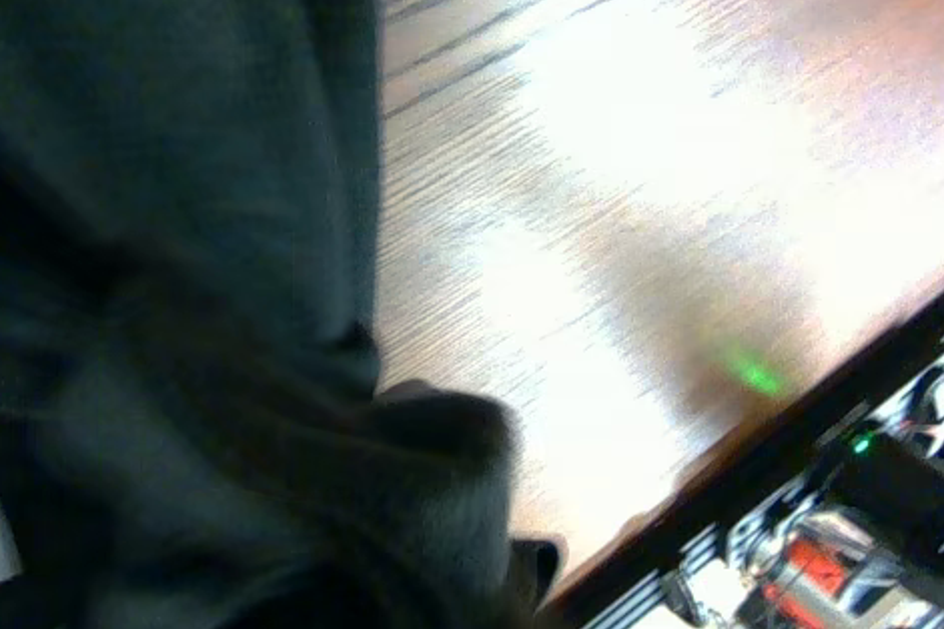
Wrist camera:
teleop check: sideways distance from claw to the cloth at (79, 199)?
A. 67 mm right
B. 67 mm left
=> B
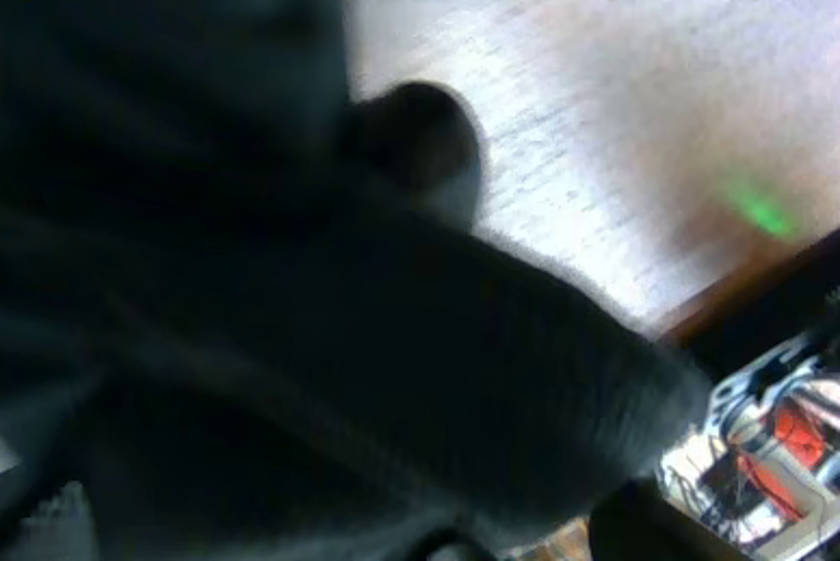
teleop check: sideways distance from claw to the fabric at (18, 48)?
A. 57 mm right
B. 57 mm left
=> B
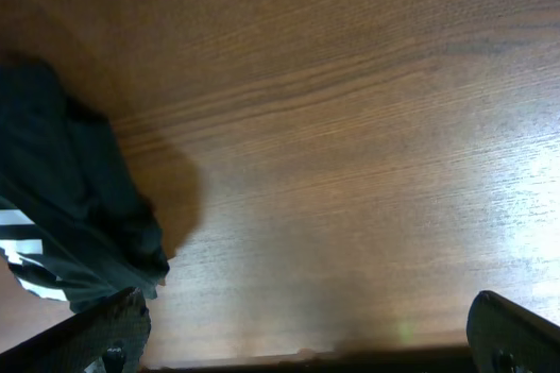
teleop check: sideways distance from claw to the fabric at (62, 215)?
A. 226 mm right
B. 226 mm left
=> B
